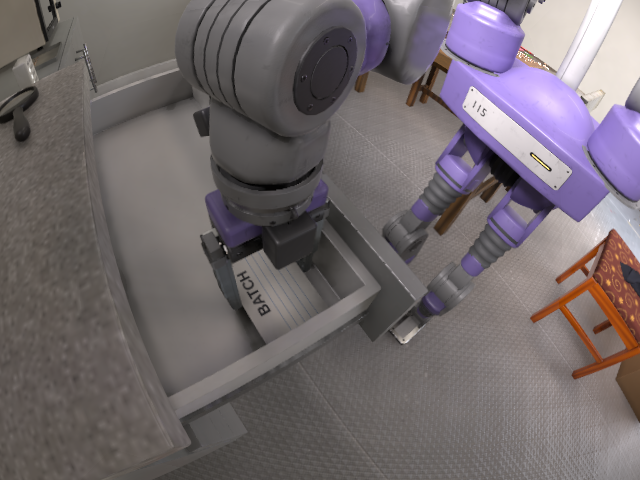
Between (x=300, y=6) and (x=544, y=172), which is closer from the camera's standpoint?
(x=300, y=6)

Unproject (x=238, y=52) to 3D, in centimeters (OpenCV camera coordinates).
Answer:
(-3.0, -6.8, 9.5)

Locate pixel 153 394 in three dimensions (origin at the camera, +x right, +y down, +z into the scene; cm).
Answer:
(-9.9, 9.2, 14.9)

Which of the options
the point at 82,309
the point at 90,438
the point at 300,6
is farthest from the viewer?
the point at 82,309

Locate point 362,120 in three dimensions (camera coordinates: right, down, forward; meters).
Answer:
(0.264, -0.743, 1.809)

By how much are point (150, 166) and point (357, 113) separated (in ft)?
5.455

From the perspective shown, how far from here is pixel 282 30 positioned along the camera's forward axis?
0.085m

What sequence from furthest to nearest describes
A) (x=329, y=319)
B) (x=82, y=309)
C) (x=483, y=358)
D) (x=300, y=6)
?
(x=483, y=358) > (x=329, y=319) > (x=82, y=309) > (x=300, y=6)

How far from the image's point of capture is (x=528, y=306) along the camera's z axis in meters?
1.212

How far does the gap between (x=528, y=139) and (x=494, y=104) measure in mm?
84

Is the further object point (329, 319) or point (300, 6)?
point (329, 319)

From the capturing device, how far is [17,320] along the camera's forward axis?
14.2 cm

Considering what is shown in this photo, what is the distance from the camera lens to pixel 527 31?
105.05 inches

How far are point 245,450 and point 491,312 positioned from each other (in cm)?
110.6

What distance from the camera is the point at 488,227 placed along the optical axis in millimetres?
634

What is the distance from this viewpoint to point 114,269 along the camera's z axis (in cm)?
20.6

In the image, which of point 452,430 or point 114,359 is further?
point 452,430

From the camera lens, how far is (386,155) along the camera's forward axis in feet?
5.385

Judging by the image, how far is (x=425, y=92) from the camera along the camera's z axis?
192.4cm

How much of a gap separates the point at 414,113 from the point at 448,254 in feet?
3.779

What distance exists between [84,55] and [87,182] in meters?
0.881

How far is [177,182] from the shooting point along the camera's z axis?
1.351 ft

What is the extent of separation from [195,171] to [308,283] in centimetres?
24.7
